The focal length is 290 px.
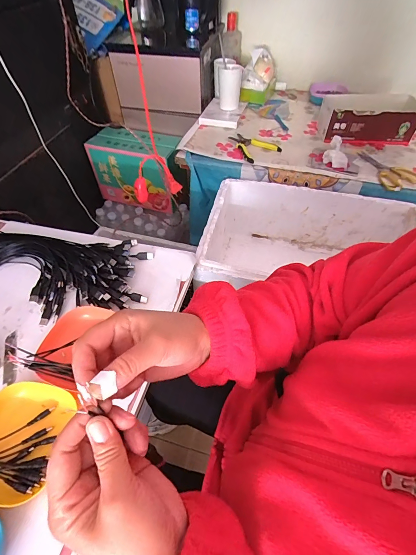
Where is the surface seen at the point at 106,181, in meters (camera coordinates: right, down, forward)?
(-0.392, -0.373, 1.133)

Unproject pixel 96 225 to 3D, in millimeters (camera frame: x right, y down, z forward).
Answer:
(-423, -196, 1108)

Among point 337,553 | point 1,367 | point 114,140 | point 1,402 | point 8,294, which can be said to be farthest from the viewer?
point 114,140

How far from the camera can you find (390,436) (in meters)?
0.188

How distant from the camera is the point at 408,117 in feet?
2.669

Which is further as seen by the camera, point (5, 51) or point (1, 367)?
point (5, 51)

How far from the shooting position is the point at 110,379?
220 mm

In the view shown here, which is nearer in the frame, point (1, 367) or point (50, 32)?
point (1, 367)

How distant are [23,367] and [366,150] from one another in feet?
3.193

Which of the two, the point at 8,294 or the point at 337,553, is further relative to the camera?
the point at 8,294

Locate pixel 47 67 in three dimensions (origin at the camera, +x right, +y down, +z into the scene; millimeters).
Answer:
(-469, -613, 852)

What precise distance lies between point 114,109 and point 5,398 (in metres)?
1.062

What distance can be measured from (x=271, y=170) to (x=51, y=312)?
25.30 inches

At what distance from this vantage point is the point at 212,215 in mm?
724

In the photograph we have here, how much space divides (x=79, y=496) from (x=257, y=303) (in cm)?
22.1

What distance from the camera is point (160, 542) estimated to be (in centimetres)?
19.1

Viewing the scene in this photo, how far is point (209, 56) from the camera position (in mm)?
981

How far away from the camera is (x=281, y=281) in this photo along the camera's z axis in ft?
1.221

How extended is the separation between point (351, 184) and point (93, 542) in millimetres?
846

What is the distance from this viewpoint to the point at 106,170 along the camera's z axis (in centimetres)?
109.0

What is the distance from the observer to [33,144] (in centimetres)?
80.7

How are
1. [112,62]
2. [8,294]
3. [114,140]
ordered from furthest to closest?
[114,140] → [112,62] → [8,294]

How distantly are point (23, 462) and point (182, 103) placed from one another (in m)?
1.046
